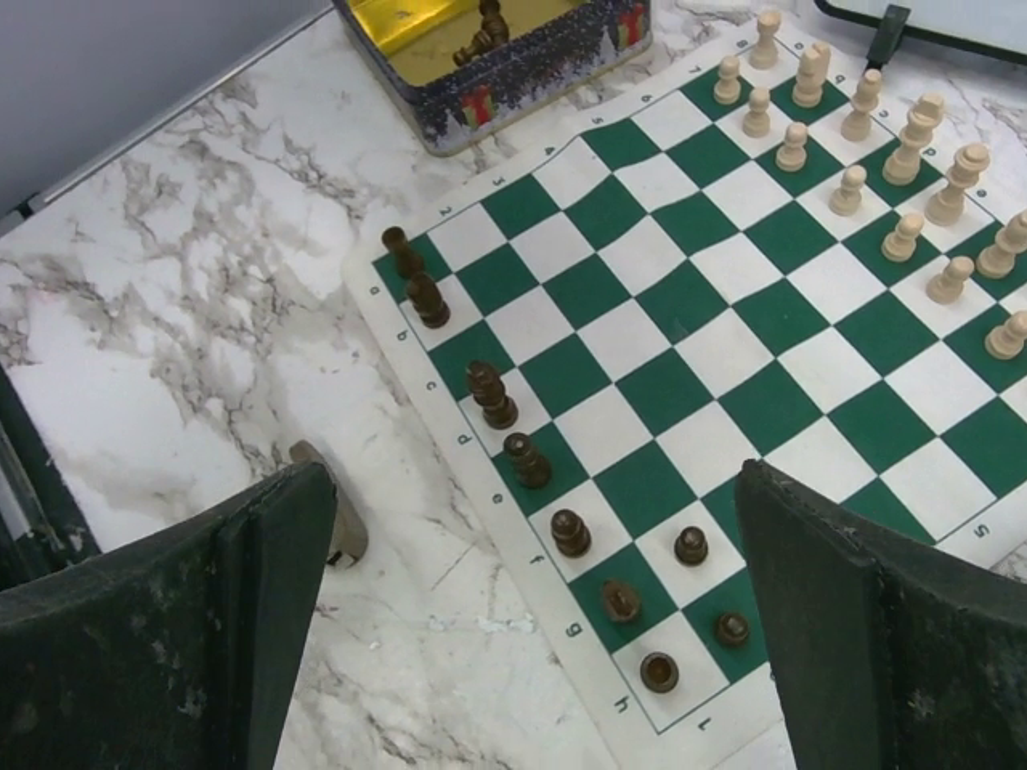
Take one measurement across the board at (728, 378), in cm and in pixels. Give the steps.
Actual size ≈ 33.0 cm
Edges: (492, 536), (1006, 194)
Size in pixels = √((1006 − 492)² + (536 − 194)²) = 617 px
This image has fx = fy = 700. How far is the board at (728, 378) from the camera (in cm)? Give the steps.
Depth = focal length × actual size / size in pixels = 700 × 33.0 / 617 = 37.4 cm
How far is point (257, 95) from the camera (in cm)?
49.4
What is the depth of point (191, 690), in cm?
9.3
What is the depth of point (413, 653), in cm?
32.2
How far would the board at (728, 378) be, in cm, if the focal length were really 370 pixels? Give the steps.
Depth = focal length × actual size / size in pixels = 370 × 33.0 / 617 = 19.8 cm
